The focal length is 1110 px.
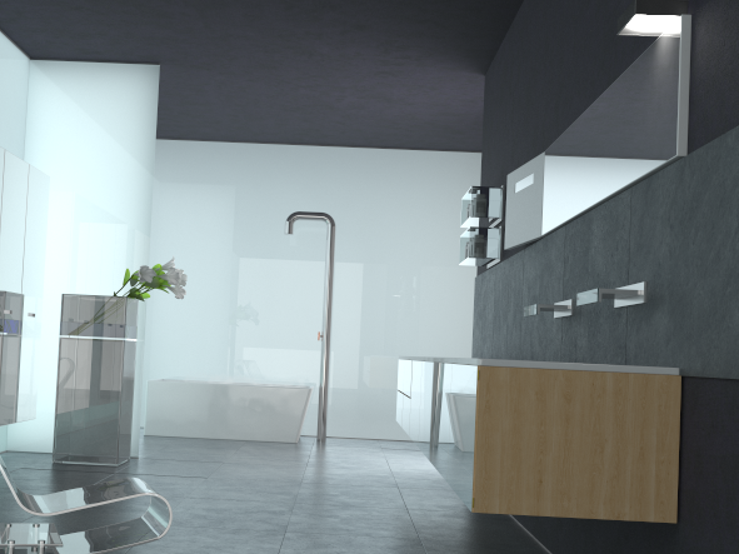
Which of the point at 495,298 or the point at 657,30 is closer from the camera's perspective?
the point at 657,30

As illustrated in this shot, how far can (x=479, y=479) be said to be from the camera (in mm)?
4020

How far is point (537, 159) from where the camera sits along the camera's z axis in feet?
23.5

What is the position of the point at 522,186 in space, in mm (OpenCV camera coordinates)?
(1016, -601, 7498)

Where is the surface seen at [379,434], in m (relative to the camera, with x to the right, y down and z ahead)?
(0.13, 2.02, 14.23)

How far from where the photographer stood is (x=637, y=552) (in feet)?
15.0

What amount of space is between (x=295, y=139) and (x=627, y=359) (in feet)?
32.2

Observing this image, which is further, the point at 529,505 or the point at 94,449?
the point at 94,449

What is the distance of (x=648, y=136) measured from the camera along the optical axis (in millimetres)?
4583

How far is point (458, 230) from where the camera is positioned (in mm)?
14443

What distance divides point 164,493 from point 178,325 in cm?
641

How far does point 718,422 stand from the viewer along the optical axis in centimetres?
369

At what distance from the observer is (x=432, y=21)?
9.04 m

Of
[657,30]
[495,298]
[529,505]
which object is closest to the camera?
[529,505]

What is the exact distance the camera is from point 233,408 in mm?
13035

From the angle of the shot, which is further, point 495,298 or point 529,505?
point 495,298

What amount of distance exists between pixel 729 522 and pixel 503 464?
2.68 feet

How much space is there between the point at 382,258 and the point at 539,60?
6983 mm

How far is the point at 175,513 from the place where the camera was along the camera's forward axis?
706 cm

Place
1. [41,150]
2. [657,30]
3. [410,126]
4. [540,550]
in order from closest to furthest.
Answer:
1. [657,30]
2. [540,550]
3. [41,150]
4. [410,126]

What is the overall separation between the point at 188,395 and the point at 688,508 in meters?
9.67

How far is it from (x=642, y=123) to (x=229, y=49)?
238 inches

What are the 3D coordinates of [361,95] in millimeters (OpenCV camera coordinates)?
(-83, -1896, 11659)
